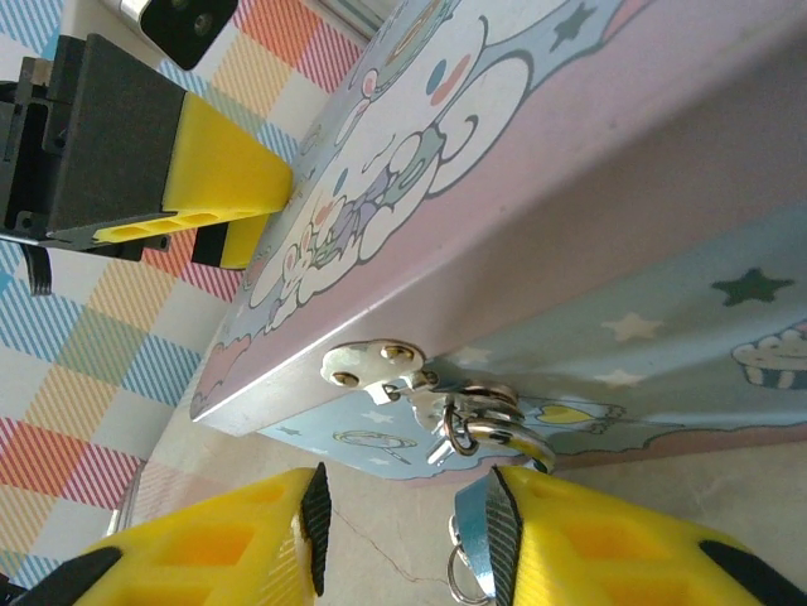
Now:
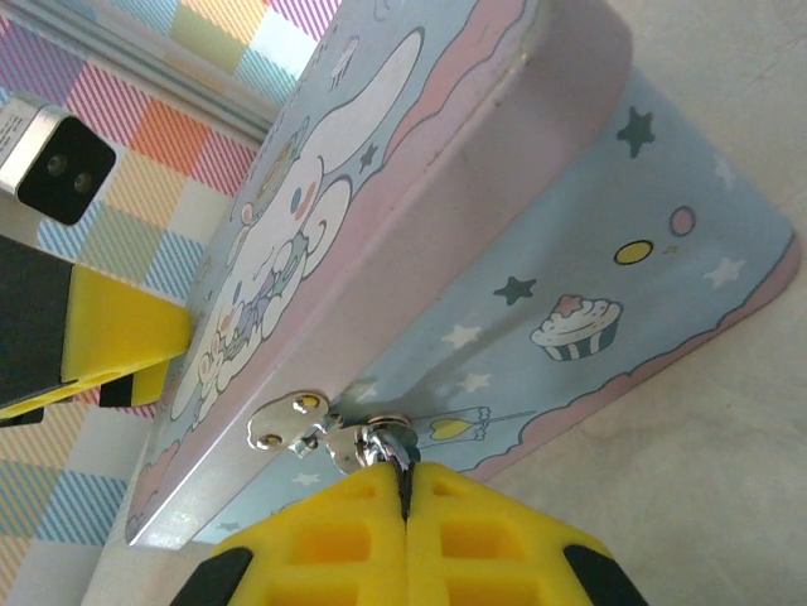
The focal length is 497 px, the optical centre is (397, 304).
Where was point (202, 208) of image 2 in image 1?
[302, 104]
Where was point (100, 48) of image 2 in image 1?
out of view
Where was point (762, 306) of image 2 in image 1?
out of view
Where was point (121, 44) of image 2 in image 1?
out of view
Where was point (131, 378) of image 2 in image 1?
[226, 229]
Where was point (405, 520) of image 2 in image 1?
on the gripper
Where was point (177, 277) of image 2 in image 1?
hidden
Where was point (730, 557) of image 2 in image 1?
out of view
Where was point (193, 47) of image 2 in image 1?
out of view
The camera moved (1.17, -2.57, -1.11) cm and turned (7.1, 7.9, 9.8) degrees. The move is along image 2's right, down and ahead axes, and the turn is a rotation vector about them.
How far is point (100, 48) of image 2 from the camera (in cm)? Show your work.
Same point in image 1: out of view, so can't triangulate
Depth by eye ≈ 67.0 cm
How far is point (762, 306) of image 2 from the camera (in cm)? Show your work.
Same point in image 1: out of view, so can't triangulate
Depth by eye ≈ 9.7 cm
